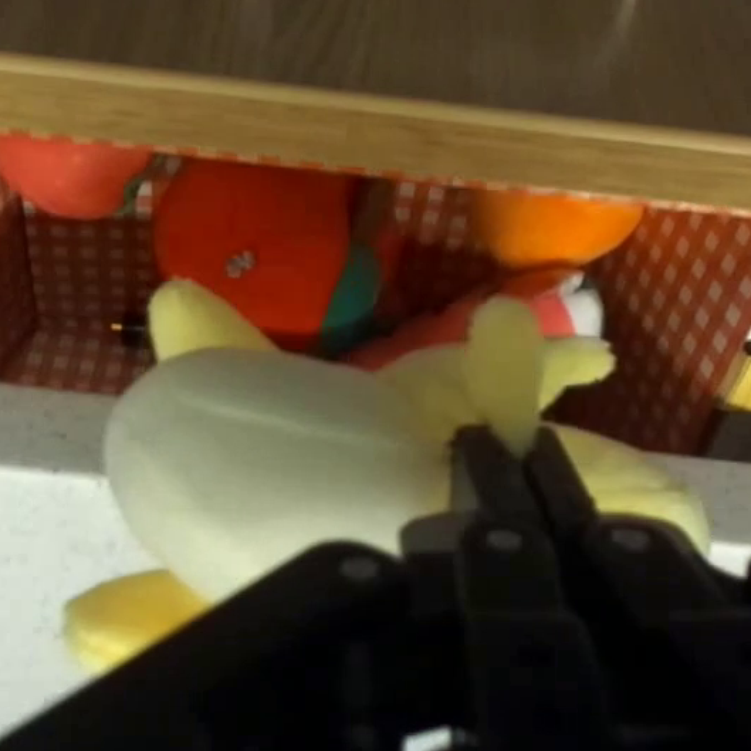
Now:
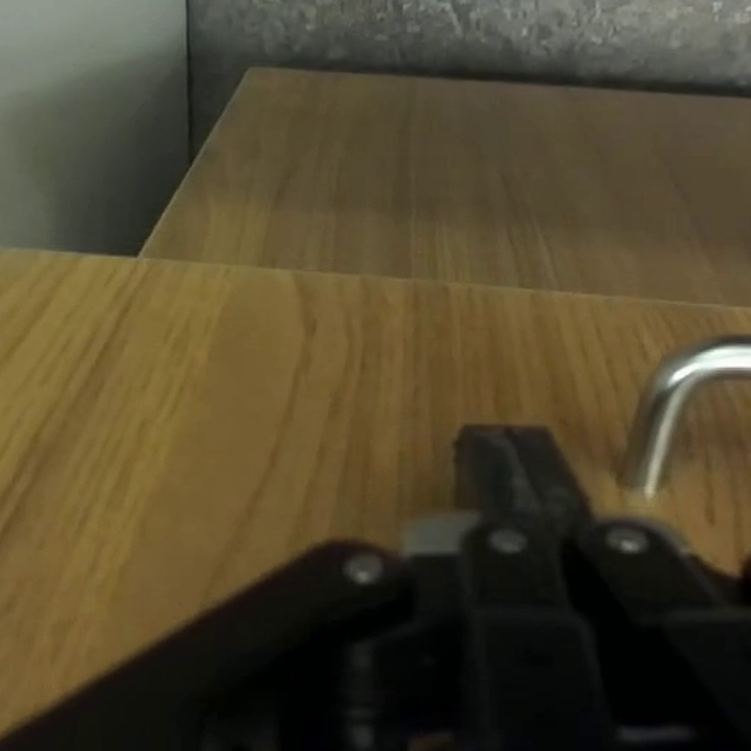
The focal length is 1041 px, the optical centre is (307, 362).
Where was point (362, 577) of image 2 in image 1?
on the gripper
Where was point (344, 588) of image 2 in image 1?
on the gripper
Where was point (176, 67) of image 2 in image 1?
out of view
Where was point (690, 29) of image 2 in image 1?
out of view
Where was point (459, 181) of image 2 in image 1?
out of view
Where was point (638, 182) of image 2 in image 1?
out of view
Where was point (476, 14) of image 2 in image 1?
out of view
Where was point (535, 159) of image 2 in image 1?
out of view
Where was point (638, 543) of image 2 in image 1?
on the gripper
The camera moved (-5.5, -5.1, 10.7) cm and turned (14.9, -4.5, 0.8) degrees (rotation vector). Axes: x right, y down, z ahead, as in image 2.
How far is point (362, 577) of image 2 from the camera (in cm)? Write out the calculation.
In image 1: it moves with the camera, so can't triangulate
Depth by eye ≈ 11.8 cm
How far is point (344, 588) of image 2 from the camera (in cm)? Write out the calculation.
In image 1: it moves with the camera, so can't triangulate
Depth by eye ≈ 11.6 cm
